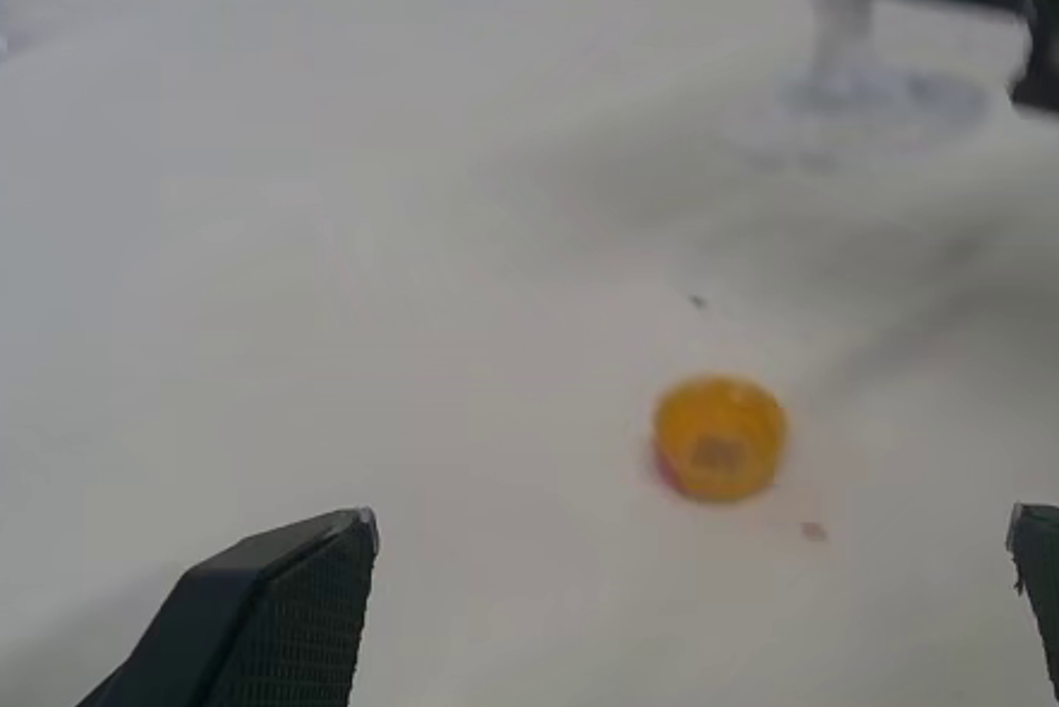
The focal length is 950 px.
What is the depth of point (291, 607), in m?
0.079
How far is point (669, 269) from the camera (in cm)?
26.7
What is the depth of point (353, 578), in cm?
9.6
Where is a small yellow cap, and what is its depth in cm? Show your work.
Pixel: (722, 437)
Edges: (652, 439), (787, 439)
Size in the image = 787 - 652 = 135 px
Actual size ≈ 2.9 cm
Depth = focal length · actual size / size in the image = 950 · 2.9 / 135 = 20.4 cm
